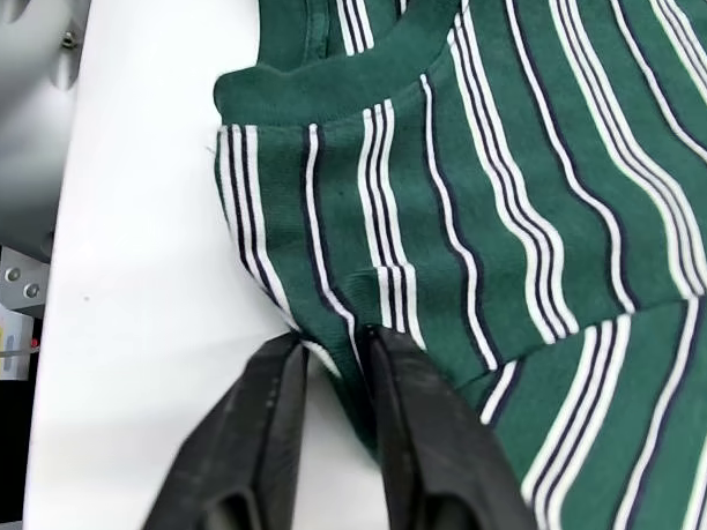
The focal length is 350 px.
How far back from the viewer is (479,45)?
5.56 inches

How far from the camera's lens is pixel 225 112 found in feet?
0.402

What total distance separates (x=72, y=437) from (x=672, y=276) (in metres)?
0.195

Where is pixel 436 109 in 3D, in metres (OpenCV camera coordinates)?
(0.029, -0.055, 0.130)

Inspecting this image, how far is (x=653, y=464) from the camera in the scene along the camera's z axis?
100mm

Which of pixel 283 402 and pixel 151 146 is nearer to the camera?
pixel 283 402

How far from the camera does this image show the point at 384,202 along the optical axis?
0.371 ft

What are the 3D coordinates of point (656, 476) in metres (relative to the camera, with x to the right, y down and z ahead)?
(0.091, 0.063, 0.100)

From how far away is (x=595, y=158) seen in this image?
130mm

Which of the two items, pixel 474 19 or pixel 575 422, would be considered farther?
pixel 474 19

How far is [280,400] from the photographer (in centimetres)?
6.6

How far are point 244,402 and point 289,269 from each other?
0.147 feet

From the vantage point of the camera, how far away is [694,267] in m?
0.117

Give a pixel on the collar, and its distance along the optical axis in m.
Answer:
[320,87], 0.126 m

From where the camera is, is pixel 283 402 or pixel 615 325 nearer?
pixel 283 402

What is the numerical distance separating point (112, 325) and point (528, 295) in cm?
13.0

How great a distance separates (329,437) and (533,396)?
61mm

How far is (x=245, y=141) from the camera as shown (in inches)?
4.53
